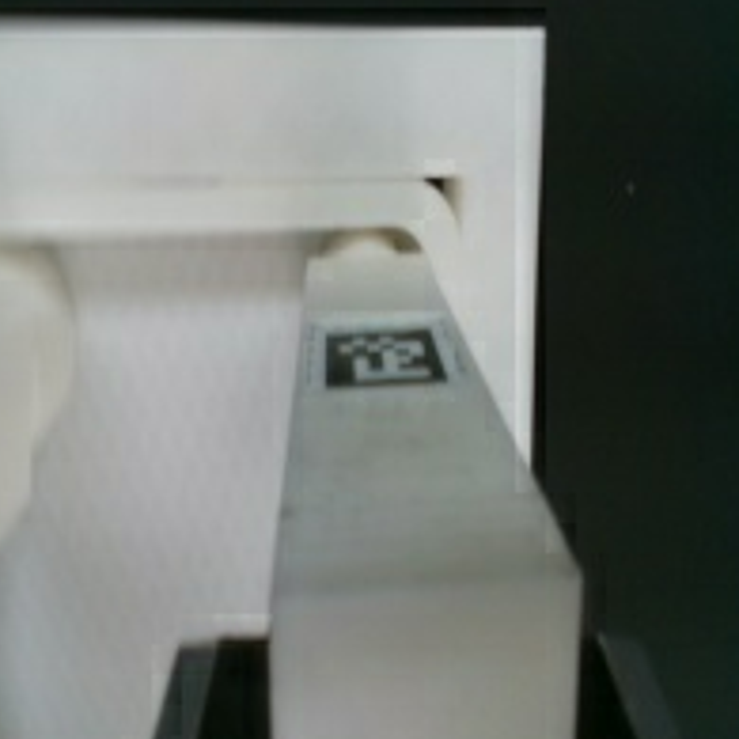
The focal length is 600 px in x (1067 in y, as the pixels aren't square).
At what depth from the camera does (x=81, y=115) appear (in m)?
0.147

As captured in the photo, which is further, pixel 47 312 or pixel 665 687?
pixel 665 687

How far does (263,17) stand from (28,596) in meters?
0.126

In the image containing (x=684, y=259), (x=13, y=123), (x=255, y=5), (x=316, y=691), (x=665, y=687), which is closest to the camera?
(x=316, y=691)

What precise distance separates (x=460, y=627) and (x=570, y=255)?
14.1 centimetres

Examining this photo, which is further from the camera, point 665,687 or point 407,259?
point 665,687

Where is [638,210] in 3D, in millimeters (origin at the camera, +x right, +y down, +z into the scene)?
(85, -28, 190)

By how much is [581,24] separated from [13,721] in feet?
0.718

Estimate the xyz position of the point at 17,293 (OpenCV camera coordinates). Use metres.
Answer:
(-0.088, -0.011, 0.150)

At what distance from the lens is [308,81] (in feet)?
0.495

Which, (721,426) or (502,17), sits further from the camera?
(721,426)

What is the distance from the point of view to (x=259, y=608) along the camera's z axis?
0.197 m

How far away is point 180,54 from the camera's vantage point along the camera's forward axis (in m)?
0.147

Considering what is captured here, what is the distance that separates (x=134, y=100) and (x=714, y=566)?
20.3 centimetres

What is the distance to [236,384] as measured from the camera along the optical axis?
0.186m

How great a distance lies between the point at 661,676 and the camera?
214mm

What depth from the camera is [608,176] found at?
188 millimetres

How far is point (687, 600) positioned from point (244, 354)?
160 mm

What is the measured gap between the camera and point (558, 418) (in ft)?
0.649

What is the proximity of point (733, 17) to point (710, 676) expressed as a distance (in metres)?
0.127

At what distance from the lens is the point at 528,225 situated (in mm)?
160

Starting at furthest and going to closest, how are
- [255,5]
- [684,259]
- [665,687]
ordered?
[665,687] → [684,259] → [255,5]

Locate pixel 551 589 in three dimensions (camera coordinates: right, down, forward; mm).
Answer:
(20, 14, 66)
